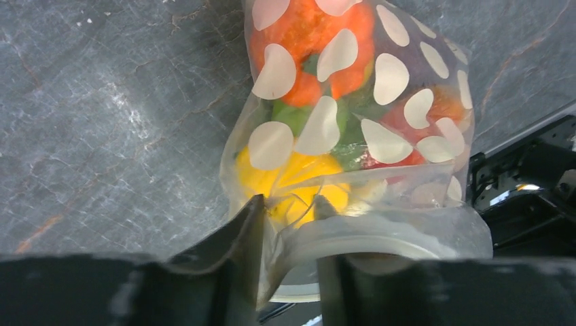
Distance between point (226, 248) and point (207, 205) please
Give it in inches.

Somewhere around 8.8 in.

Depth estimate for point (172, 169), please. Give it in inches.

About 10.6 in.

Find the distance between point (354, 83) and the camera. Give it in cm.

Point (354, 83) sits about 15.0 cm away.

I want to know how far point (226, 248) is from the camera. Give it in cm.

I'd say 8.2 cm.

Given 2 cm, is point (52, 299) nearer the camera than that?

no

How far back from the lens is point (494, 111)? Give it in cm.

Close to 38.7 cm.

